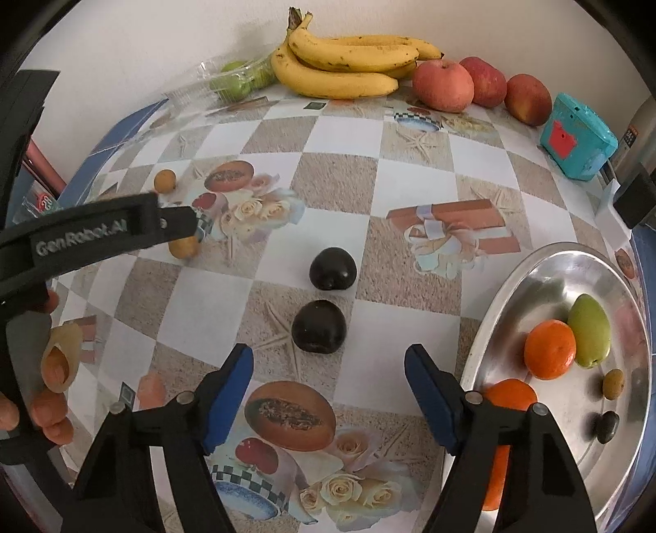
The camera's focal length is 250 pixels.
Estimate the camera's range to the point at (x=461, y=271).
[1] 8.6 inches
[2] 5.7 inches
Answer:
2
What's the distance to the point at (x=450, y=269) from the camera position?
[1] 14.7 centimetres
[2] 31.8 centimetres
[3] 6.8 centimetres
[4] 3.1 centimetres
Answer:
1
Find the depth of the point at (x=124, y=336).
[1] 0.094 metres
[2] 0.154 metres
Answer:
2
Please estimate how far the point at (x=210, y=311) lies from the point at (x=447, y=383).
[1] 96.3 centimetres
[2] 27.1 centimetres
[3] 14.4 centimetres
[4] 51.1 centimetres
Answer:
3
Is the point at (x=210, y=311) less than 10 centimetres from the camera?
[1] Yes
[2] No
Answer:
2
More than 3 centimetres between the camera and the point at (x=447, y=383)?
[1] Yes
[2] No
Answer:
1
